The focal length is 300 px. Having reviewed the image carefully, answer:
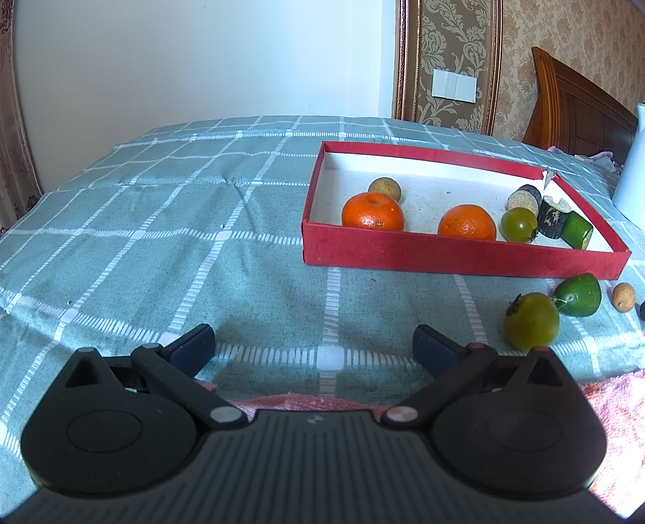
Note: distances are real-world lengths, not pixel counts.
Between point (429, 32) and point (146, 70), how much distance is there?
833mm

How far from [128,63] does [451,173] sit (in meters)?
0.914

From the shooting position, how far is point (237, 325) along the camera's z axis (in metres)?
0.161

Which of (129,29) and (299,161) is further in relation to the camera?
(129,29)

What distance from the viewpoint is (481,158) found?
1.032 feet

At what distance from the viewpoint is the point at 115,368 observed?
0.079 m

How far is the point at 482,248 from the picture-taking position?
17.4cm

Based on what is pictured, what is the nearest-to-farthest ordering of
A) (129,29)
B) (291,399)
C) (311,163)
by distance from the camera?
1. (291,399)
2. (311,163)
3. (129,29)

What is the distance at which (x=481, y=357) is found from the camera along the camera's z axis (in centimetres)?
8.2

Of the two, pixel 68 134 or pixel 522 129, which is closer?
pixel 68 134

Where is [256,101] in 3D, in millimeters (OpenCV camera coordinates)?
(-170, -450, 790)

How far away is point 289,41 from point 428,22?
1.338 feet

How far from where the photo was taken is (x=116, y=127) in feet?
2.425

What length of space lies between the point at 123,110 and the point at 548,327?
41.38 inches

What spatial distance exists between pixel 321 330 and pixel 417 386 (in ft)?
0.195

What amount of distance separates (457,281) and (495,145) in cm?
48.7

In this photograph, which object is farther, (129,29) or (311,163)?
(129,29)

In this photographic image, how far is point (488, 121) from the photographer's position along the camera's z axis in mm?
834

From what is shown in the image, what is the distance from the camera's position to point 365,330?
159 mm

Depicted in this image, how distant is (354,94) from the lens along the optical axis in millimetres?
811

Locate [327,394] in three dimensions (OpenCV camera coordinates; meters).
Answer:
(0.006, 0.063, 0.127)

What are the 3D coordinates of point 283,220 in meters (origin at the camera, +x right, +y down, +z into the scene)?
(-0.026, -0.029, 0.253)

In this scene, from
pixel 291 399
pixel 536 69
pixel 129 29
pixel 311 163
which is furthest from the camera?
pixel 536 69
